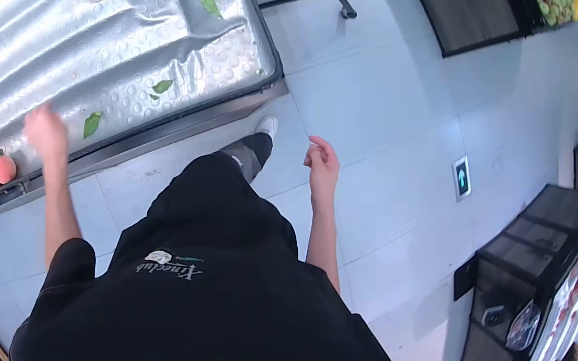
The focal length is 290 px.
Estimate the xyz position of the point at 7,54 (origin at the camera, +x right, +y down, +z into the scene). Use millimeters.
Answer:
(-627, -294, 379)

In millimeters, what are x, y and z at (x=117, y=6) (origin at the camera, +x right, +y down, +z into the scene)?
(-342, -373, 451)

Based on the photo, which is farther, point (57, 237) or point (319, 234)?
point (319, 234)

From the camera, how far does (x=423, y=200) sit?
194.0 centimetres

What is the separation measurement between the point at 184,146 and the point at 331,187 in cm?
120.4

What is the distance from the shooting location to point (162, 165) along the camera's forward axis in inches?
60.77

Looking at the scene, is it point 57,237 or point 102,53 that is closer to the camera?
point 57,237

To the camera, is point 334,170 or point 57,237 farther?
point 334,170

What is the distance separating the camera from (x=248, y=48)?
0.621m

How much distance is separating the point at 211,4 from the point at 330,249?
605 millimetres

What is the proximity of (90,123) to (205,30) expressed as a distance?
0.352 meters

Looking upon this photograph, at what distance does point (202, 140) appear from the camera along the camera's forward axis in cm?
155.7

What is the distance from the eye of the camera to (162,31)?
20.71 inches

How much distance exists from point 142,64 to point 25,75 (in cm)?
30.3

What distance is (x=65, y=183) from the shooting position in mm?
398

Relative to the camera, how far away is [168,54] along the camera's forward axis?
56.4 cm

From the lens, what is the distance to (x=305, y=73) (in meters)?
1.708

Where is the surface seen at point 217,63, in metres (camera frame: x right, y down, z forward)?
(-0.155, -0.268, 0.613)

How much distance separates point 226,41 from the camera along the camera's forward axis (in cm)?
60.9

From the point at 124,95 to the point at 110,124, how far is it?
0.076 m

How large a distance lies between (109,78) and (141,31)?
0.138 meters
